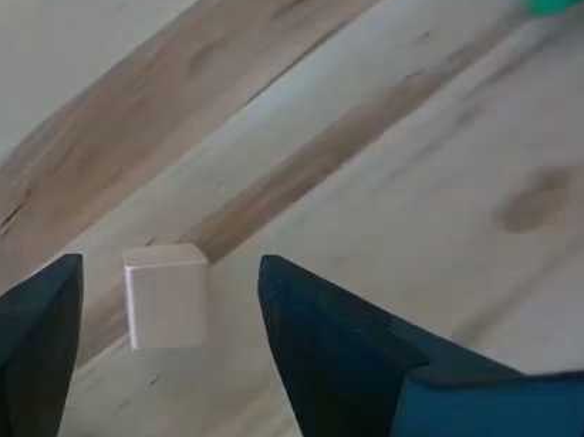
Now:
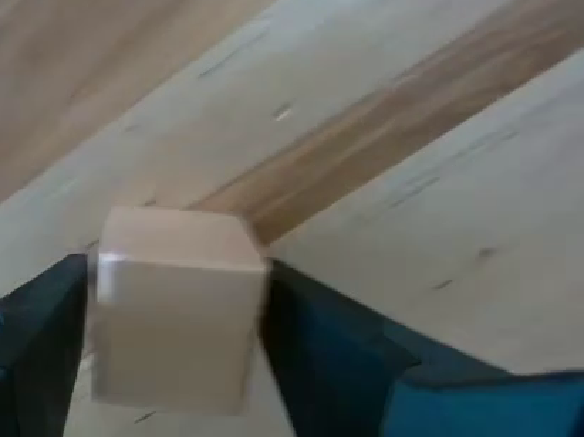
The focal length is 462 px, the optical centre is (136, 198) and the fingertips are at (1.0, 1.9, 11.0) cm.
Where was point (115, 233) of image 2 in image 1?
[132, 256]
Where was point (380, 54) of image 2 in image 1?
[264, 157]
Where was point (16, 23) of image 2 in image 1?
[80, 143]
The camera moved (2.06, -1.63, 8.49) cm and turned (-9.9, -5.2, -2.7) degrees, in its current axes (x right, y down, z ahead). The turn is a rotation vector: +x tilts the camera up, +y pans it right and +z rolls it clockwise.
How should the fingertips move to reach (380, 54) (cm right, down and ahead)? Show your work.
Same point in image 1: (264, 157)
Lens distortion: small
Corrected for the turn = (264, 157) rotated by (9.9, 5.2, 2.7) degrees = (319, 79)
Parallax in x = 319 - 380 = -61 px
Pixels from centre = 319 - 136 = 183 px
Depth = (focal length · move right - pixels from centre · move ahead) / parallax = (462 · 2.06 - 183 · 8.49) / (-61) = (951.72 - 1553.67) / (-61) = -601.95 / (-61) = 9.9 cm
Right of the camera = (x - centre x) · depth / focal length = (380 - 136) · 9.9 / 462 = 5.2 cm
Down from the camera = (y - centre y) · depth / focal length = (54 - 198) · 9.9 / 462 = -3.1 cm
Offset = (right, down, depth) - fingertips = (5.2, -3.1, 9.9) - (1.0, 1.9, 11.0) = (4.2, -5.0, -1.1) cm
Between the fingers? no
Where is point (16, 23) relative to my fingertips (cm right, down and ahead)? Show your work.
Same point in image 1: (80, 143)
Lens distortion: small
Corrected for the turn = (80, 143) rotated by (9.9, 5.2, 2.7) degrees = (126, 58)
Parallax in x = 126 - 16 = 110 px
Pixels from centre = 126 - 136 = -10 px
Depth = (focal length · move right - pixels from centre · move ahead) / parallax = (462 · 2.06 - (-10) · 8.49) / 110 = (951.72 - (-84.9)) / 110 = 1036.62 / 110 = 9.4 cm
Right of the camera = (x - centre x) · depth / focal length = (16 - 136) · 9.4 / 462 = -2.4 cm
Down from the camera = (y - centre y) · depth / focal length = (23 - 198) · 9.4 / 462 = -3.6 cm
Offset = (right, down, depth) - fingertips = (-2.4, -3.6, 9.4) - (1.0, 1.9, 11.0) = (-3.4, -5.5, -1.6) cm
Between the fingers? no
